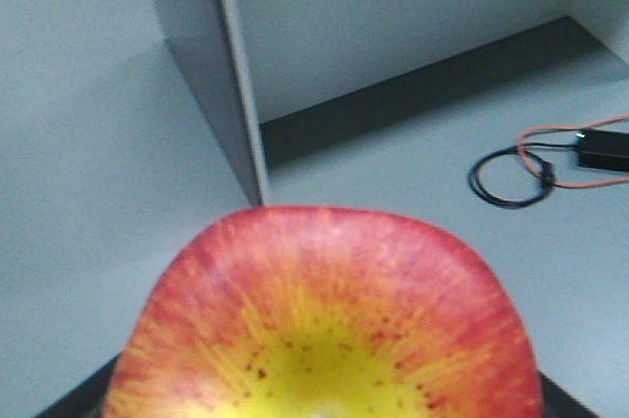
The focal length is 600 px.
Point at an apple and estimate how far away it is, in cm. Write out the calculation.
Position in the image: (321, 380)
Edge pixels: (112, 378), (538, 378)
Size in pixels = 538 - 112 = 426 px
Physical size ≈ 6.1 cm
Depth = focal length × physical size / size in pixels = 600 × 6.1 / 426 = 8.6 cm
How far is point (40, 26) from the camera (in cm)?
187.6
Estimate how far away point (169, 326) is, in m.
0.086
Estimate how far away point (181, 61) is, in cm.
162.7
